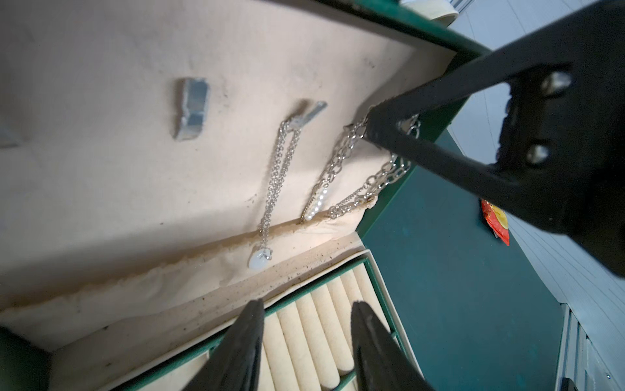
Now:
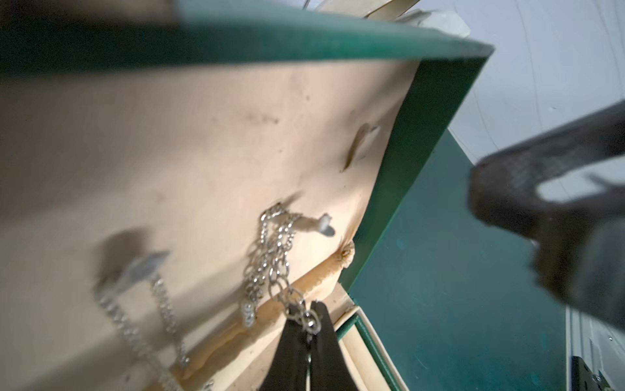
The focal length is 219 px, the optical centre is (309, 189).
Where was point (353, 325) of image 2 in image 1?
[362, 263]
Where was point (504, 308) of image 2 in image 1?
[496, 312]
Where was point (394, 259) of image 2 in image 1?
[398, 242]
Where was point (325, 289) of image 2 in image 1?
[345, 225]
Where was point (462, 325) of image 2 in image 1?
[454, 313]
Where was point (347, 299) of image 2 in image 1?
[360, 244]
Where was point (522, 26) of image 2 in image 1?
hidden
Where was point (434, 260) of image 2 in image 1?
[434, 253]
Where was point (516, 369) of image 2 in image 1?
[503, 366]
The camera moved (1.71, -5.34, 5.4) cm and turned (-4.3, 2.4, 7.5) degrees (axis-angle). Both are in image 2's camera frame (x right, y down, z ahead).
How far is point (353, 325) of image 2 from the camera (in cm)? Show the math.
Match in image 1: (362, 263)
Lens distortion: small, but non-square pixels can throw off triangulation
Depth ≈ 16.8 cm
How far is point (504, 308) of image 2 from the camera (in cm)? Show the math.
Match in image 1: (496, 312)
Lens distortion: small, but non-square pixels can throw off triangulation
Depth ≈ 36.0 cm
